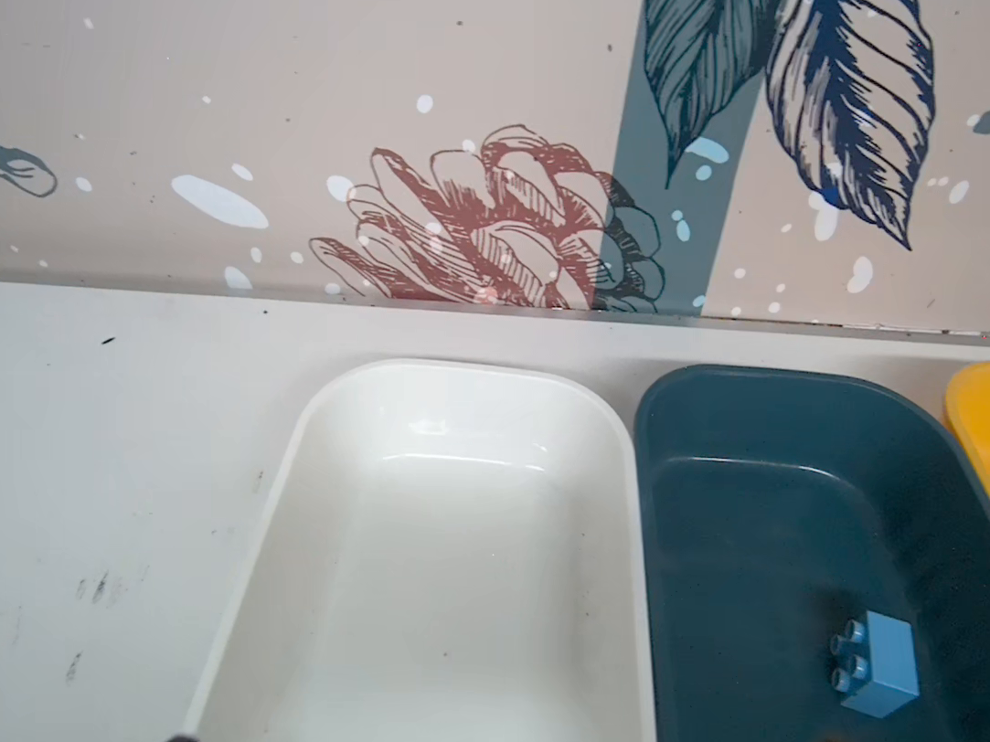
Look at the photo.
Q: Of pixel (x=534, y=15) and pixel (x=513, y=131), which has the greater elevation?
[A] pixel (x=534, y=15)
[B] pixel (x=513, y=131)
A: [A]
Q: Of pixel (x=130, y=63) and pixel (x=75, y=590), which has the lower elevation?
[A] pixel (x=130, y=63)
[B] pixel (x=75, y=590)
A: [B]
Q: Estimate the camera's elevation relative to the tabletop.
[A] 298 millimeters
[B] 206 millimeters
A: [A]
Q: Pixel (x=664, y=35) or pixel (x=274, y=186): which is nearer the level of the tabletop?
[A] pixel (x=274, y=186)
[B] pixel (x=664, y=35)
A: [A]
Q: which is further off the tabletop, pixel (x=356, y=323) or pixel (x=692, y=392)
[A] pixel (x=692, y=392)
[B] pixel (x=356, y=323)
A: [A]
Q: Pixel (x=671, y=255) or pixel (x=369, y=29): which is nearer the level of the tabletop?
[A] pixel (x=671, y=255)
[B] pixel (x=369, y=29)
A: [A]
